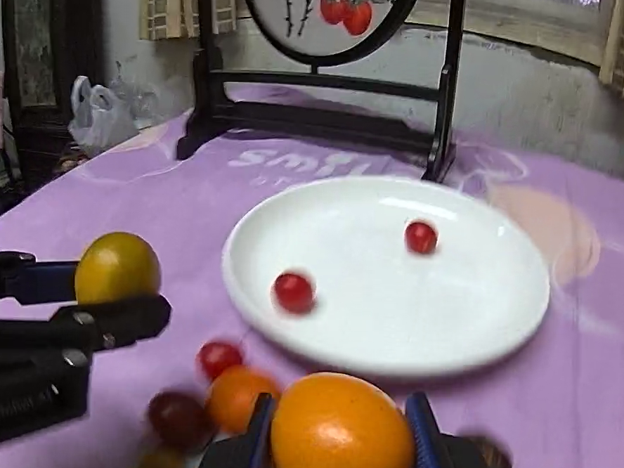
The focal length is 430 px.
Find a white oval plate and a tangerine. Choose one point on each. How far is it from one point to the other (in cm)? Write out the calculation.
White oval plate: at (395, 313), depth: about 32.1 cm
Tangerine: at (231, 399), depth: about 22.5 cm
Gap in the image plane: about 10.8 cm
Depth gap = 32.1 - 22.5 = 9.6 cm
Straight-line distance = sqrt(gap in the image plane^2 + depth gap^2) = sqrt(10.8^2 + 9.6^2) = 14.4 cm
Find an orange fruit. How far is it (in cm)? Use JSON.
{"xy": [341, 440], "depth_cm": 9.5}
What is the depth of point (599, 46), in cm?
77.7
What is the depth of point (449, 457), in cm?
8.7
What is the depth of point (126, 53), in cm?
128.4
